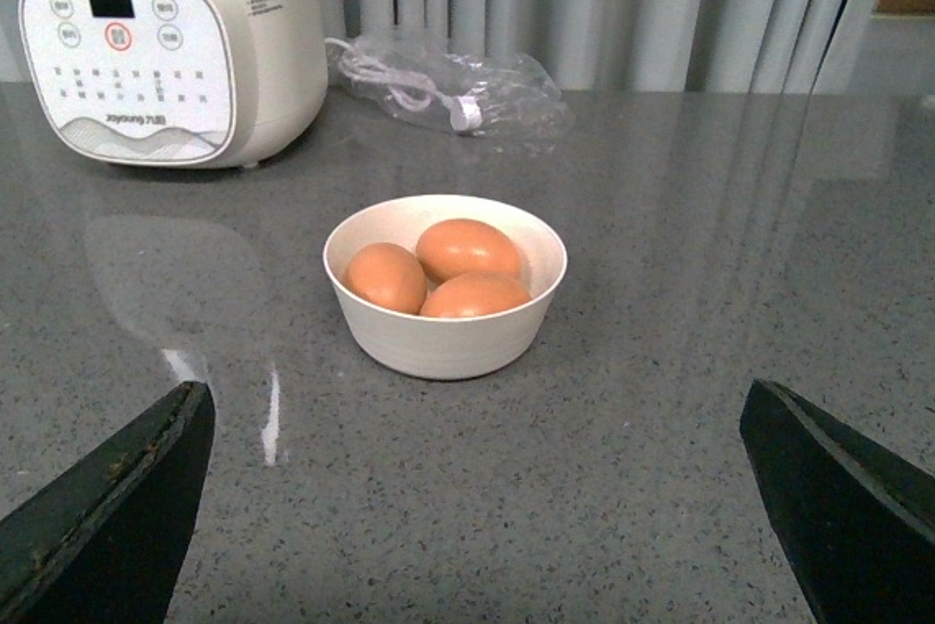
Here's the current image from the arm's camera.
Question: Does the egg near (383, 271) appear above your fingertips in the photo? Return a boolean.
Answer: true

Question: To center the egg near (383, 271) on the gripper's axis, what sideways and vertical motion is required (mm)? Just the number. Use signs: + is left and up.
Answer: [22, -95]

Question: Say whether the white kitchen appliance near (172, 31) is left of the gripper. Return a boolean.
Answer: true

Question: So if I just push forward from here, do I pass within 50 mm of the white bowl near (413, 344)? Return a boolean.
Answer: false

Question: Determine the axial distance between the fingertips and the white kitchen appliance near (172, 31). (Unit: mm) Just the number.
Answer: 370

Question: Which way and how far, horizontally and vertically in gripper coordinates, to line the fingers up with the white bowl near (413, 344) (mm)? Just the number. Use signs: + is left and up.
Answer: [8, -109]

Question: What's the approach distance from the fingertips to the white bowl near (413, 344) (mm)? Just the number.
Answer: 153

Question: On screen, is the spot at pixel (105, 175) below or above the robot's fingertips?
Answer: above

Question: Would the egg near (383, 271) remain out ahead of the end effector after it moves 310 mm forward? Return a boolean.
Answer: false

